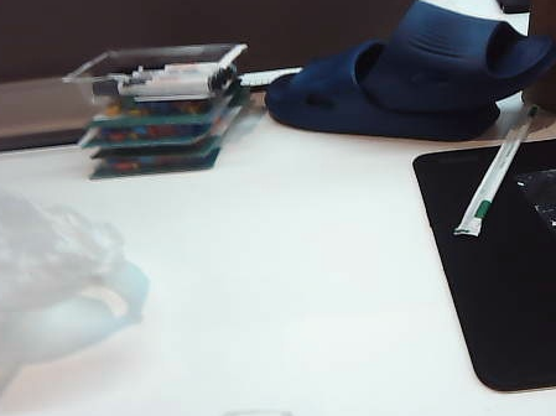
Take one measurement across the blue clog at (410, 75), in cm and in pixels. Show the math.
Physical size ≈ 13.2 cm
Opposite edges: (406, 137), (416, 0)
Size in pixels = sqrt((416 - 406)^2 + (137 - 0)^2) = 137 px
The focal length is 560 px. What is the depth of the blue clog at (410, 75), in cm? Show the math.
Distance from the camera = focal length * physical size / size in pixels = 560 * 13.2 / 137 = 54.0 cm
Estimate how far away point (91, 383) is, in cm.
34.4
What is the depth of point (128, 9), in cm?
69.3
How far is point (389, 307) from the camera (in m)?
0.372
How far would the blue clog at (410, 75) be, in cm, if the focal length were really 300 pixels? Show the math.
Distance from the camera = focal length * physical size / size in pixels = 300 * 13.2 / 137 = 28.9 cm
